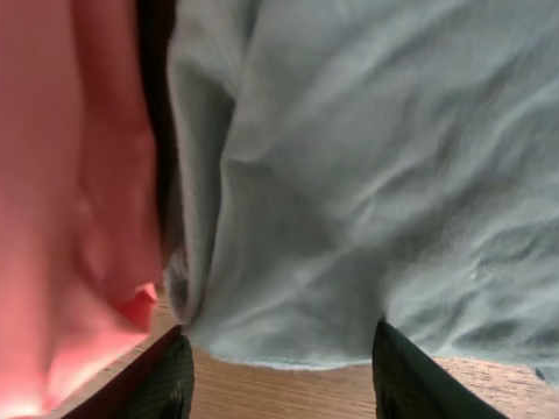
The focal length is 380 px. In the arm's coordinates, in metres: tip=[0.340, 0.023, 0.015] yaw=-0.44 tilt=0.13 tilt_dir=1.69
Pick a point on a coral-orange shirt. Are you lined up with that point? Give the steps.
Coral-orange shirt: pixel (16, 210)
Where the gripper would land: (282, 337)
Offset right in the picture ≈ -0.047 m
Offset up in the picture ≈ 0.040 m
Picture right, in the arm's axes = (cos(yaw), sin(yaw)) = (cos(-0.44), sin(-0.44)) = (0.905, -0.426)
Picture up, in the arm's axes = (-sin(yaw), cos(yaw)) = (0.426, 0.905)
Move = offset right × picture right + offset up × picture up = -0.047 × (0.905, -0.426) + 0.040 × (0.426, 0.905) = (-0.025, 0.056) m
New position = tip + move = (0.340, 0.023) + (-0.025, 0.056) = (0.315, 0.079) m
Length of the move = √((-0.025)² + 0.056²) = 0.061 m
Lined up (within 0.02 m)? 0.061 ≥ 0.02, so no
